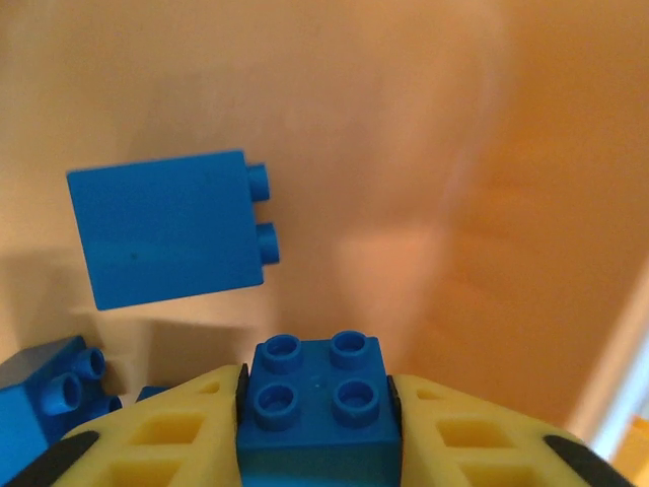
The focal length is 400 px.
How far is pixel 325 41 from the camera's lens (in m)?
0.12

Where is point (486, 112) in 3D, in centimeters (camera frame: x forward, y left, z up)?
(12.6, -5.4, 4.3)

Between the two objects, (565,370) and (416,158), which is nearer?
(565,370)

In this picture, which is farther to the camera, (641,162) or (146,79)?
(146,79)

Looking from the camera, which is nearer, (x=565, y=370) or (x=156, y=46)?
(x=565, y=370)

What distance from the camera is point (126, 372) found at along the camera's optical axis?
0.13m

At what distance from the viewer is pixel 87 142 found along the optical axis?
11.2 cm

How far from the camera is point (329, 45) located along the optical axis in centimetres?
11.8

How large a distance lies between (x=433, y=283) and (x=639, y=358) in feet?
0.20

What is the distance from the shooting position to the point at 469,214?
12.8cm

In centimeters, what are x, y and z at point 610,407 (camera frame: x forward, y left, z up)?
(7.9, -5.8, -3.2)

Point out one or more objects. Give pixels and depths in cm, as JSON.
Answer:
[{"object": "blue brick", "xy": [316, 401], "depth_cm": 8.3}, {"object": "orange bowl", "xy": [456, 152], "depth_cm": 12.9}]

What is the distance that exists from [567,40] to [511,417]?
99 millimetres

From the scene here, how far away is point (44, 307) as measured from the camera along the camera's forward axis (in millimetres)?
119

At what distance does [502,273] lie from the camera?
0.11 meters

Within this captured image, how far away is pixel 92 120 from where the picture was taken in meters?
0.11

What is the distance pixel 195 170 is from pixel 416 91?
2.96 inches
